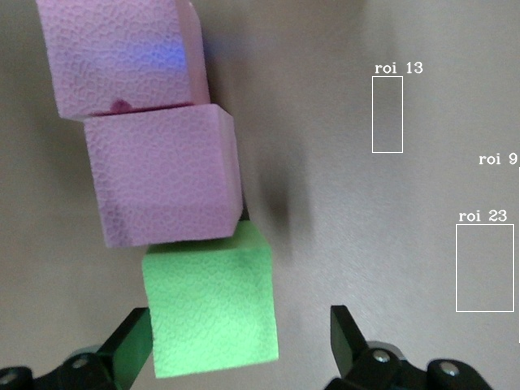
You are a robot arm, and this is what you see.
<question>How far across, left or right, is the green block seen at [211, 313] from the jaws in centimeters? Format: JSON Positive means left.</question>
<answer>{"left_cm": 1.3}</answer>
